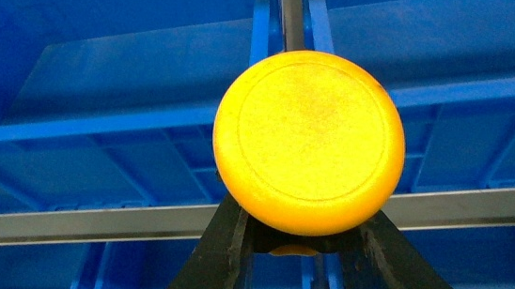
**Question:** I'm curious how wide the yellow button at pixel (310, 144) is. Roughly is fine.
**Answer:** 36 mm wide.

